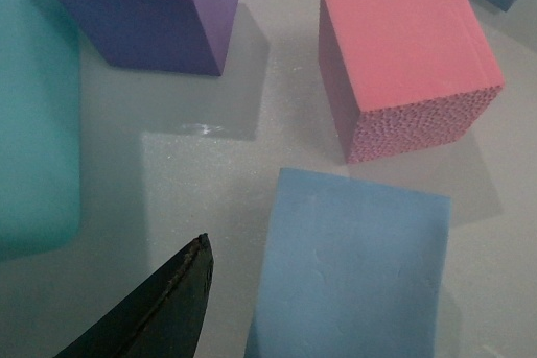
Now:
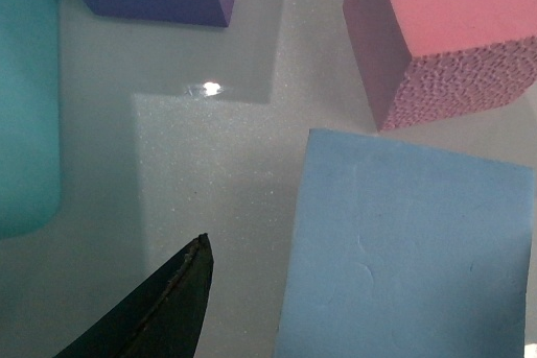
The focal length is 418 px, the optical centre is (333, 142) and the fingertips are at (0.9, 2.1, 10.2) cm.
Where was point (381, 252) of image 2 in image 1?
[331, 261]
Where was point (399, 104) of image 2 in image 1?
[358, 144]
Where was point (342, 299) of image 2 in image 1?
[300, 296]
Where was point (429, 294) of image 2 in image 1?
[366, 293]
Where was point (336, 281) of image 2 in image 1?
[297, 283]
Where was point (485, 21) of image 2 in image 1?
[419, 82]
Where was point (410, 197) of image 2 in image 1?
[354, 220]
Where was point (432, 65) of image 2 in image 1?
[378, 116]
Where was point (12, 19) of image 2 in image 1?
[43, 73]
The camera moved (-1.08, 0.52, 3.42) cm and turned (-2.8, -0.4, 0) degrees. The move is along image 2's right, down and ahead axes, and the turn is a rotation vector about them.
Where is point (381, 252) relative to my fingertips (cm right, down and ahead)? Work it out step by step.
Same point in image 1: (331, 261)
Lens distortion: small
With the camera's turn undone = (331, 261) rotated by (2.8, 0.4, 0) degrees = (334, 239)
Shift in x = 334 − 381 = -47 px
Pixels from centre = 334 − 333 = 1 px
Depth = (focal length × move right − pixels from centre × move ahead) / shift = (418 × (-1.08) − 1 × 3.42) / (-47) = (-451.44 − 3.42) / (-47) = -454.86 / (-47) = 9.7 cm
Right of the camera = (x − centre x) × depth / focal length = (381 − 333) × 9.7 / 418 = 1.1 cm
Down from the camera = (y − centre y) × depth / focal length = (252 − 142) × 9.7 / 418 = 2.6 cm
From the fingertips = (right, down, depth) − fingertips = (1.1, 2.6, 9.7) − (0.9, 2.1, 10.2) = (0.2, 0.5, -0.5) cm
Between the fingers? yes
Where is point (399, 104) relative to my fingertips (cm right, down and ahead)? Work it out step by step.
Same point in image 1: (358, 144)
Lens distortion: small
With the camera's turn undone = (358, 144) rotated by (2.8, 0.4, 0) degrees = (361, 124)
Shift in x = 361 − 399 = -38 px
Pixels from centre = 361 − 333 = 28 px
Depth = (focal length × move right − pixels from centre × move ahead) / shift = (418 × (-1.08) − 28 × 3.42) / (-38) = (-451.44 − 95.76) / (-38) = -547.2 / (-38) = 14.4 cm
Right of the camera = (x − centre x) × depth / focal length = (399 − 333) × 14.4 / 418 = 2.3 cm
Down from the camera = (y − centre y) × depth / focal length = (104 − 142) × 14.4 / 418 = -1.3 cm
From the fingertips = (right, down, depth) − fingertips = (2.3, -1.3, 14.4) − (0.9, 2.1, 10.2) = (1.4, -3.4, 4.2) cm
Between the fingers? no
